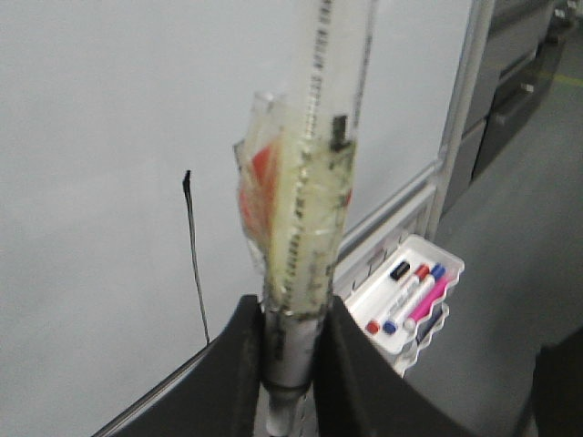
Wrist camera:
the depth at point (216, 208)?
About 0.287 metres.
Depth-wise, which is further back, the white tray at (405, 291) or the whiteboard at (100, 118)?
The white tray, I'd say.
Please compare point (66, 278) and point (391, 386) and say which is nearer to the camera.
Point (391, 386) is in front.
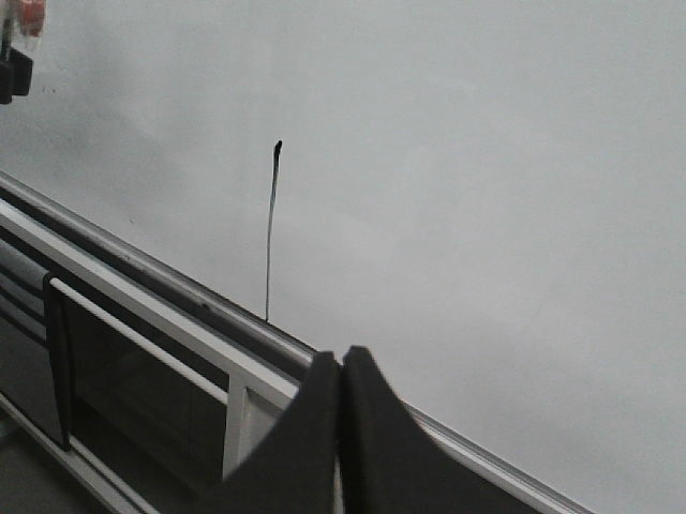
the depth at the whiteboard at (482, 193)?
About 0.293 metres.
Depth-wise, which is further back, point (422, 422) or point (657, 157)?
Point (422, 422), I'd say.
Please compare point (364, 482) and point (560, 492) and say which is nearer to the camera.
Point (364, 482) is in front.
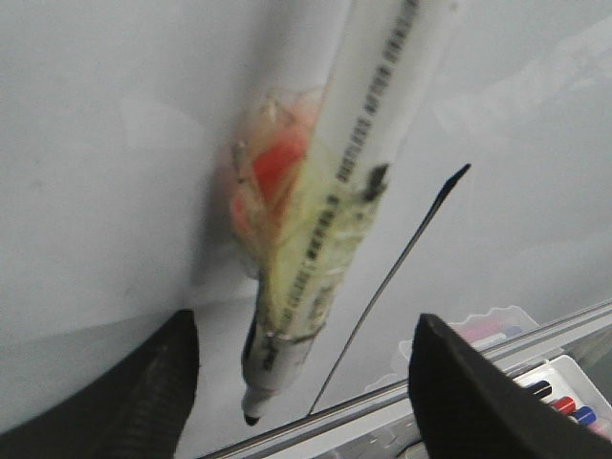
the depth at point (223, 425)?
About 0.189 metres.
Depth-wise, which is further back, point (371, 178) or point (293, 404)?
Point (293, 404), I'd say.
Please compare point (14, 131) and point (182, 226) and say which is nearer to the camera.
Point (14, 131) is in front.
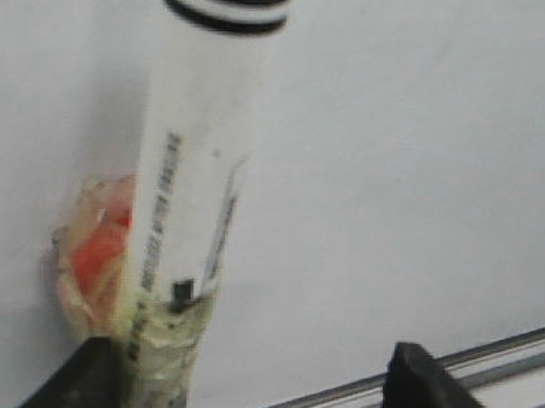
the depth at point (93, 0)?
About 0.099 metres.
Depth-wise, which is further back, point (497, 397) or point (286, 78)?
Point (497, 397), I'd say.
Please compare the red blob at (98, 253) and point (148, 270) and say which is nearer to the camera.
Point (148, 270) is in front.
